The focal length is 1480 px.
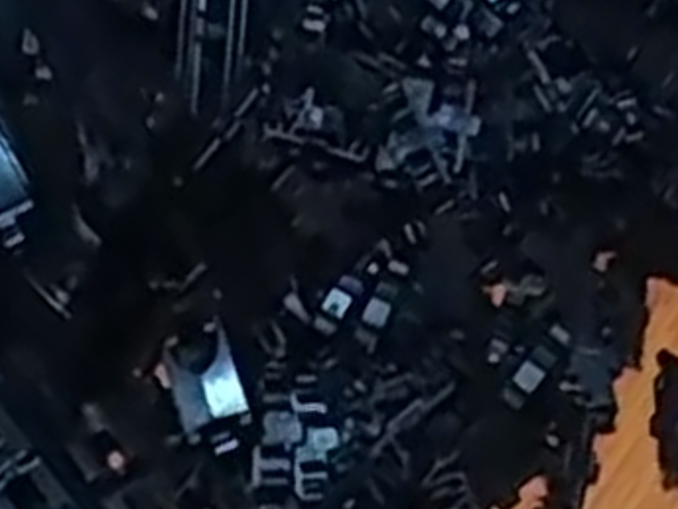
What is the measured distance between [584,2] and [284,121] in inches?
3.48

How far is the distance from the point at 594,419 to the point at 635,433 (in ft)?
0.038

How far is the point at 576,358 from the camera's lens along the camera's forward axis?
0.374 metres

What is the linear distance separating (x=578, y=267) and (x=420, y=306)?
0.047 m

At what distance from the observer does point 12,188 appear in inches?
13.51

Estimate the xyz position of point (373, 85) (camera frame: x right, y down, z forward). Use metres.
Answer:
(0.009, -0.042, 0.369)

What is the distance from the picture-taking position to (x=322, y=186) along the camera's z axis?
37.4 cm

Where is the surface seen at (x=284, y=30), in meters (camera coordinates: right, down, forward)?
(-0.014, -0.059, 0.390)

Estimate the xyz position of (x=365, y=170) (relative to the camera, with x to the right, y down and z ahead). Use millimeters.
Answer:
(7, -21, 377)

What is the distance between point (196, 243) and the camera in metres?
0.366

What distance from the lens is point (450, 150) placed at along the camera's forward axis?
37.4 centimetres

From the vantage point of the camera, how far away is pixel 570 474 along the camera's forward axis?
0.356 metres

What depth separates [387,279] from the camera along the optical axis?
0.364m

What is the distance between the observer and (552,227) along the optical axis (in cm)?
38.4

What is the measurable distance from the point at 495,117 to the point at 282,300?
0.078 meters

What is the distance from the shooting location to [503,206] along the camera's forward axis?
381 mm
